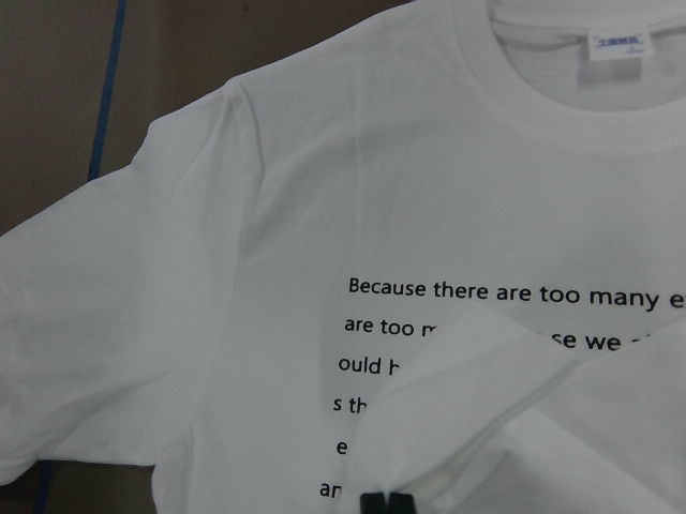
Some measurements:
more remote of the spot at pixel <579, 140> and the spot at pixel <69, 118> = spot at pixel <69, 118>
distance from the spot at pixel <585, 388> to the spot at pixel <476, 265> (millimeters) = 81
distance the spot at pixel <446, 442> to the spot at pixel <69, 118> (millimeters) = 386
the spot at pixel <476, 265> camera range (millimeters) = 273
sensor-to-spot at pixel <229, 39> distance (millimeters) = 366
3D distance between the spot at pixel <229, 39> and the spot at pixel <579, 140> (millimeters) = 253
